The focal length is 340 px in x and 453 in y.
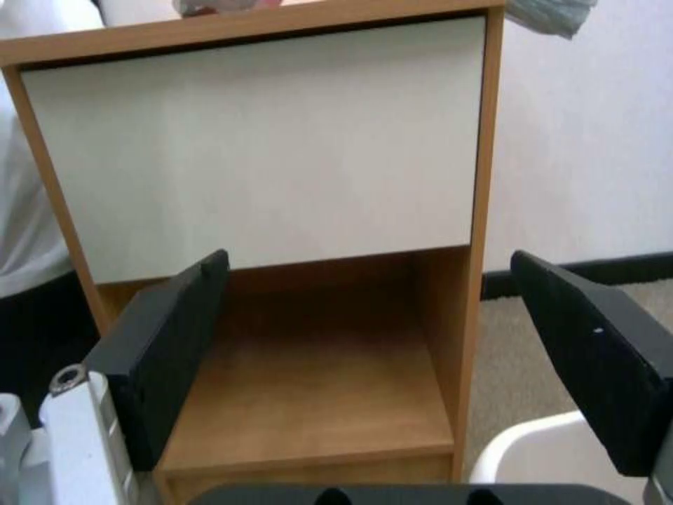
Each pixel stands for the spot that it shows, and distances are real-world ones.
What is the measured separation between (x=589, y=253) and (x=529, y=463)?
0.621 m

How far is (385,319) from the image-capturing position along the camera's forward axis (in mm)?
591

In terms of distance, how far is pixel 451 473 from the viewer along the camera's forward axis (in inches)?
16.88

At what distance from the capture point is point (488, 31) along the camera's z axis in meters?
0.247

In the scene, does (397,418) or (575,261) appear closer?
(397,418)

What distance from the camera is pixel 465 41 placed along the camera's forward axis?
24.5 centimetres

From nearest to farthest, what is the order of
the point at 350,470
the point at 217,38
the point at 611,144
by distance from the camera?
the point at 217,38, the point at 350,470, the point at 611,144

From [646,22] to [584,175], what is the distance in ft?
0.616

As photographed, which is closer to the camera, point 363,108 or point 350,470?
point 363,108

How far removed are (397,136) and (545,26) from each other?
176 mm

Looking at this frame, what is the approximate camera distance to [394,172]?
28.2cm

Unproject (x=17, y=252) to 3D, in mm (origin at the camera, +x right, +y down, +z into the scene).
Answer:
(-308, 0, 323)

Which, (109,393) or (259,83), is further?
(259,83)

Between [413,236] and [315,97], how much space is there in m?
0.123

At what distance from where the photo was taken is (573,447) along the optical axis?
19.2 centimetres

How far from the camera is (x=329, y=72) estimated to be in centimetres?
25.2

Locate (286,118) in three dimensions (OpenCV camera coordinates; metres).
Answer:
(-0.040, -0.077, 0.264)

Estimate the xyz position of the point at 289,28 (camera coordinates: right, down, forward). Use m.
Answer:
(-0.033, -0.115, 0.234)

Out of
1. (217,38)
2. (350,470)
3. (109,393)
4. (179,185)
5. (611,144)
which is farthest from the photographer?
(611,144)

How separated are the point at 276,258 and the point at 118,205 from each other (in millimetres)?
140

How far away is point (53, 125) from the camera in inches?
10.57

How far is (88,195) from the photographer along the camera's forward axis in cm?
29.0

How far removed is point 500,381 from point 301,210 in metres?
0.447
